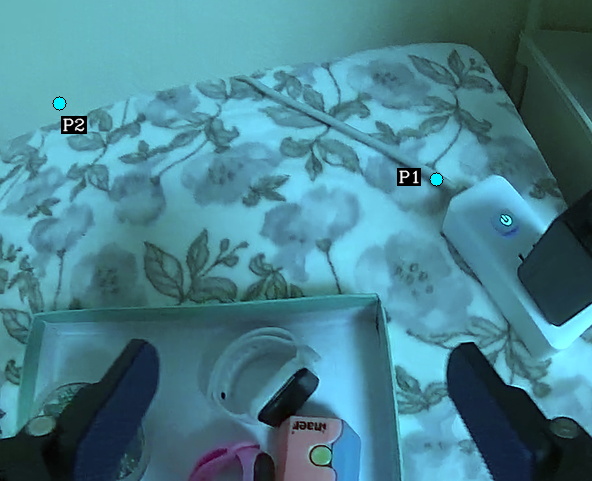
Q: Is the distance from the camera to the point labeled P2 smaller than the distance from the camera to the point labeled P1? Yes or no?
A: no
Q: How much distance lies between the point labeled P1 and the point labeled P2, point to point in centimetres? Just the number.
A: 40.5
